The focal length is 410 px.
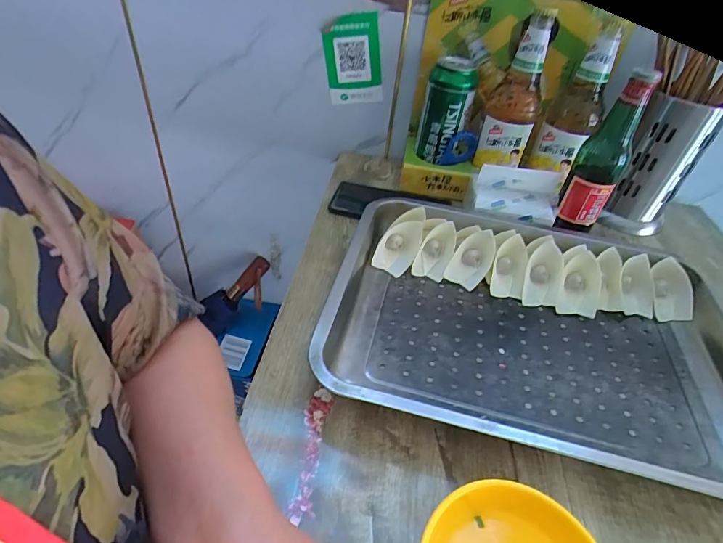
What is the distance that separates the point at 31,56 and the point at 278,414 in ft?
2.383

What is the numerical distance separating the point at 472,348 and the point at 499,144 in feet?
1.045

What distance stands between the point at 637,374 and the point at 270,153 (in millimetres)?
627

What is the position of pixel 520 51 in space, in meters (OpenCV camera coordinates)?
(0.205, -0.284, 0.535)

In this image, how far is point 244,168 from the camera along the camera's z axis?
76.2cm

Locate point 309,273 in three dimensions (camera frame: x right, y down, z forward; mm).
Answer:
(-58, 2, 464)

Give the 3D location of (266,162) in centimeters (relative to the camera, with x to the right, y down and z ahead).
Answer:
(-17.1, -19.8, 75.0)

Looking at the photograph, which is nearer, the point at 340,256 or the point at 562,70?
the point at 340,256

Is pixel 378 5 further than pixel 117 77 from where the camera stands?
No

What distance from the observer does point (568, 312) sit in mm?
464

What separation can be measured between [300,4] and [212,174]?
1.182 feet

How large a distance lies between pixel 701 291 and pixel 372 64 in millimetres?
508

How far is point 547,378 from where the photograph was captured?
0.395 metres

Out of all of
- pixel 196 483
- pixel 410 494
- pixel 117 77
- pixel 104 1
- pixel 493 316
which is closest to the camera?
pixel 196 483

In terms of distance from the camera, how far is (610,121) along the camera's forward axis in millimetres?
469

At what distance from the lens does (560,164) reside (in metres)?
0.587

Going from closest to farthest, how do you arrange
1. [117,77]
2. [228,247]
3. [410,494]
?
[410,494]
[117,77]
[228,247]

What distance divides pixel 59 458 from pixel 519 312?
1.381 feet

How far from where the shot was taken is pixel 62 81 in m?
0.684

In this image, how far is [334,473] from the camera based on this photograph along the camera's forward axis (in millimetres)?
310

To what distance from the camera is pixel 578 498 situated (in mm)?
315

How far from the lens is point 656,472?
29.0 cm

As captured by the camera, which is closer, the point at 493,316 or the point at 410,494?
the point at 410,494
